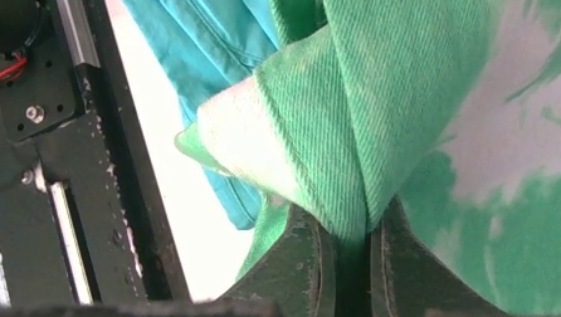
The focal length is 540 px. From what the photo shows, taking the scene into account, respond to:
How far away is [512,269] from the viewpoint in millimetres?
147

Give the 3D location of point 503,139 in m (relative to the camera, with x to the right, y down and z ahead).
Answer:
(0.059, -0.005, 0.137)

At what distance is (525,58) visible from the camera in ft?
0.42

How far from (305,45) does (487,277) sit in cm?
8.4

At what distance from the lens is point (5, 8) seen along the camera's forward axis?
44.8 centimetres

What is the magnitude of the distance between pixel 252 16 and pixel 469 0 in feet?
0.75

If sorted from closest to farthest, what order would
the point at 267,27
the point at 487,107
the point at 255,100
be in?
the point at 255,100 → the point at 487,107 → the point at 267,27

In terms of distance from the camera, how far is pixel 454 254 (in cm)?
13.8

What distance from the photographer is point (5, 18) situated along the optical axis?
0.45 metres

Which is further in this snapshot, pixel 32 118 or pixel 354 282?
pixel 32 118

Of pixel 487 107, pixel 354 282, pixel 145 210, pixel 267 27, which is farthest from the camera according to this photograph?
pixel 145 210

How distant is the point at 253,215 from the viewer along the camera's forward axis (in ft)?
1.05

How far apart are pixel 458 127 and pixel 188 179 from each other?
32.8 centimetres

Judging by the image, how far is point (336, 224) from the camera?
99mm

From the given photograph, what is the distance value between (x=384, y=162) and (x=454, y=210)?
4.6cm

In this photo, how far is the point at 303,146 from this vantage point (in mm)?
100

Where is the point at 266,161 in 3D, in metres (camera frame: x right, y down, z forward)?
(-0.002, 0.001, 0.105)

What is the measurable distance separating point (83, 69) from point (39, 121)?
0.06m

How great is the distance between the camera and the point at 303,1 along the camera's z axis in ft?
0.38

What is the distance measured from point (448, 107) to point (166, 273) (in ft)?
1.19

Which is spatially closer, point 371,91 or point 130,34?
point 371,91

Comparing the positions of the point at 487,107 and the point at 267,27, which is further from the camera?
the point at 267,27

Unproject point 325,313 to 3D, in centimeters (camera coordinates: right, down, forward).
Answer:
(0.6, 2.0, 7.0)
